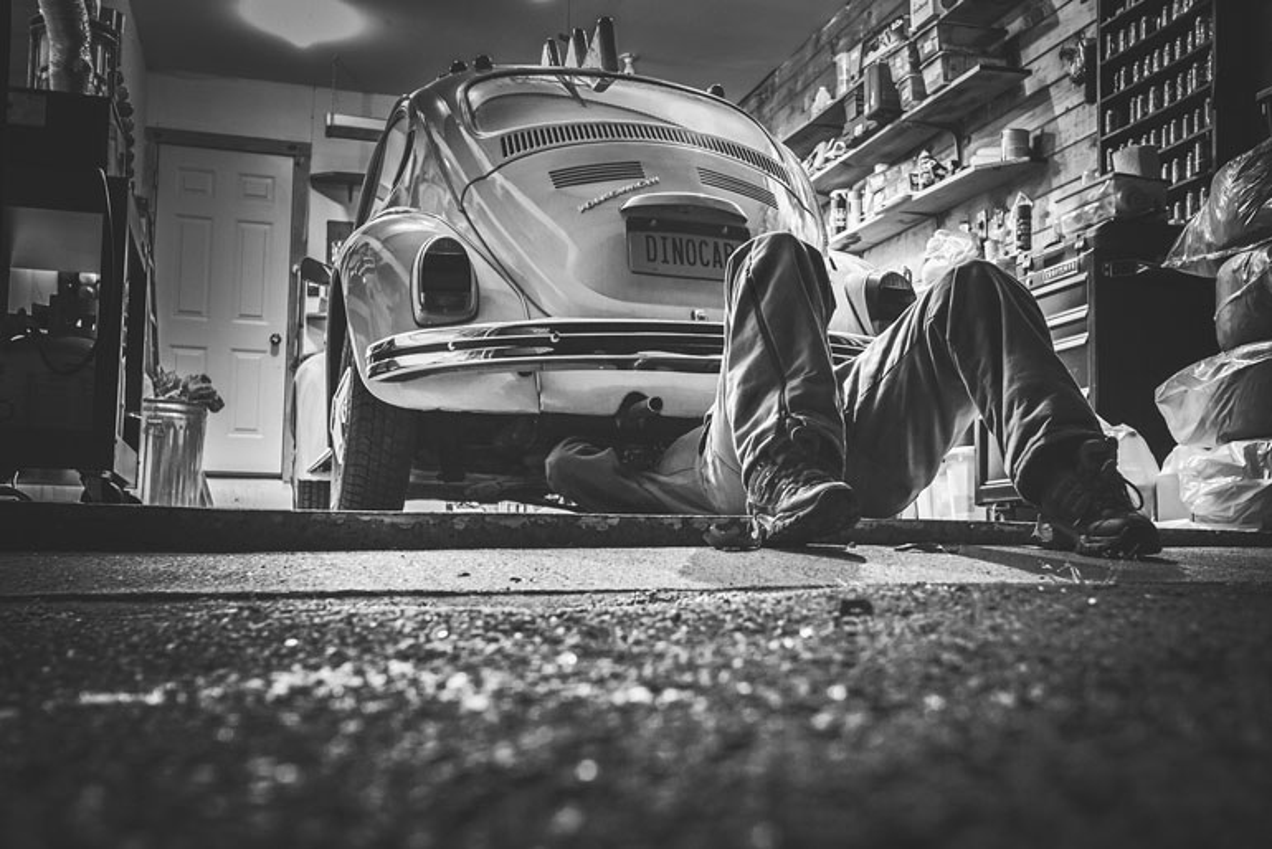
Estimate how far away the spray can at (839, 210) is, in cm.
727.7
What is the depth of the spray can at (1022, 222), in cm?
526.6
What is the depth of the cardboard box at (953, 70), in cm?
579.3
